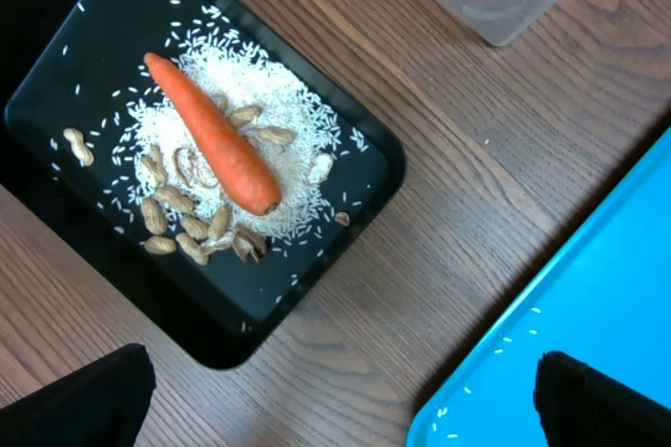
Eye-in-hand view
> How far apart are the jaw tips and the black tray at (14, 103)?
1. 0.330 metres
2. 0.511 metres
1
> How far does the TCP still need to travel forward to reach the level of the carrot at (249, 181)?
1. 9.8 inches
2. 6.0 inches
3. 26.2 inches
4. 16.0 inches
2
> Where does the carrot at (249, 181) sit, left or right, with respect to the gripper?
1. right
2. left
2
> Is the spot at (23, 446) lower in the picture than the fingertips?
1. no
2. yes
2
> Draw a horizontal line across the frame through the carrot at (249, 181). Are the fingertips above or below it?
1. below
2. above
1
